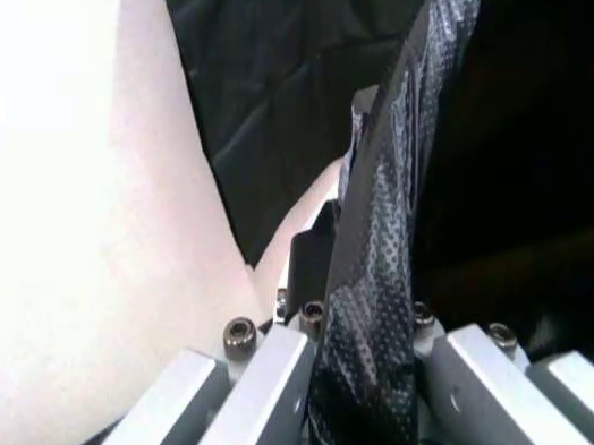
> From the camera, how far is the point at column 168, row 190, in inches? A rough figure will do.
roughly 15 in
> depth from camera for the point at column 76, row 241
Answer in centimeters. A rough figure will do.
roughly 37 cm
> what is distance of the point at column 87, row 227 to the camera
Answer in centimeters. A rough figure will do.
roughly 37 cm
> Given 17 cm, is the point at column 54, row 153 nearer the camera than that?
no
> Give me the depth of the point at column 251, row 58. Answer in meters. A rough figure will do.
roughly 0.31 m
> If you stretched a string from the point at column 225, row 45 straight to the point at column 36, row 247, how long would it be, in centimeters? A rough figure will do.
roughly 24 cm
